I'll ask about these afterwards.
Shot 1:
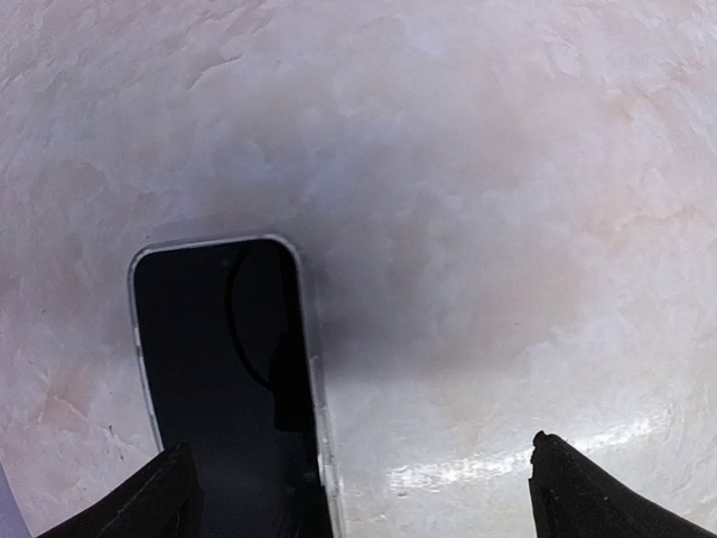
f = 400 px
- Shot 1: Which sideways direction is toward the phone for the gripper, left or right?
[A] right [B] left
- [B]
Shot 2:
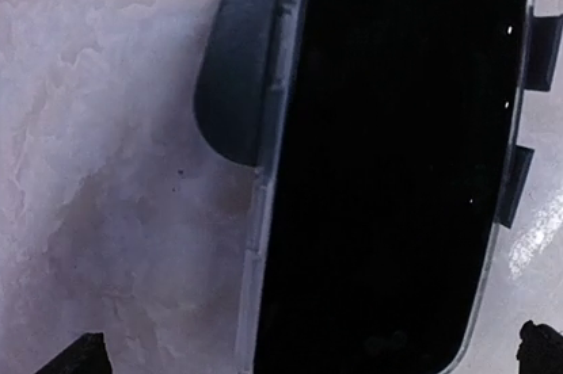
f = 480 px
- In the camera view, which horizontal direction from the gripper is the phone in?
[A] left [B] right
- [B]
